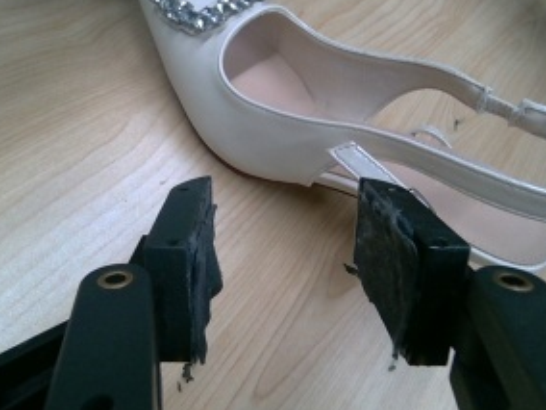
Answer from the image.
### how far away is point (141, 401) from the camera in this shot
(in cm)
4.9 cm

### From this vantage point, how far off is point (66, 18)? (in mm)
211 mm

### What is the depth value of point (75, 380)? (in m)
0.051 m

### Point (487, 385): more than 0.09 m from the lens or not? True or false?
false

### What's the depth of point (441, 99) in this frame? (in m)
0.306 m

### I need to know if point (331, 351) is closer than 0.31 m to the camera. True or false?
true

